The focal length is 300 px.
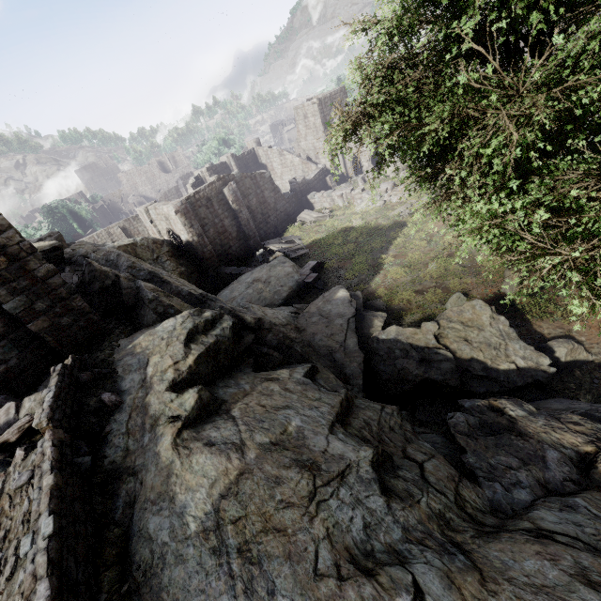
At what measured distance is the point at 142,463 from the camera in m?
5.08

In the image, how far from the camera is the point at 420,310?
1404 centimetres

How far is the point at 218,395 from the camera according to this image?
21.6ft

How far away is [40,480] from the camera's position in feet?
14.1

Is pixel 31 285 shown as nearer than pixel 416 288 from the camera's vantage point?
Yes

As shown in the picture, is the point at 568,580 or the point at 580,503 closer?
the point at 568,580

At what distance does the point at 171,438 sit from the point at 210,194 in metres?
23.1

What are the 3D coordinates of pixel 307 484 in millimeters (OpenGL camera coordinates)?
(91, -2370, -3879)

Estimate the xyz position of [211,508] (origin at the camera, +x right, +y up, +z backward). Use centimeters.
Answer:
(-117, -274, -396)

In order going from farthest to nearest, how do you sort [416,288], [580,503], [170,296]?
[416,288], [170,296], [580,503]

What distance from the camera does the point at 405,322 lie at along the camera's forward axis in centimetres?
1378

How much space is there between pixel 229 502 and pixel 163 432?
2070mm

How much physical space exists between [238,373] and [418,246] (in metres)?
14.6

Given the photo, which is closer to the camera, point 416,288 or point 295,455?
point 295,455

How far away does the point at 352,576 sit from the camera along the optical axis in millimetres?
3059

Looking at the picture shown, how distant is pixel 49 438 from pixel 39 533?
66.9 inches

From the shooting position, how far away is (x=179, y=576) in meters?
3.57

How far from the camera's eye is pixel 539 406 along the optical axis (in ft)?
23.6

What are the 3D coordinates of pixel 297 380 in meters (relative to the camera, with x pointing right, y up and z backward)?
(-0.07, -1.78, -6.66)

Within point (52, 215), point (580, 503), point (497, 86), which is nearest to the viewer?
point (580, 503)

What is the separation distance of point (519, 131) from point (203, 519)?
7361mm

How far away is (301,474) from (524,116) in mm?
6642

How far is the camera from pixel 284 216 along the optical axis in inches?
1248
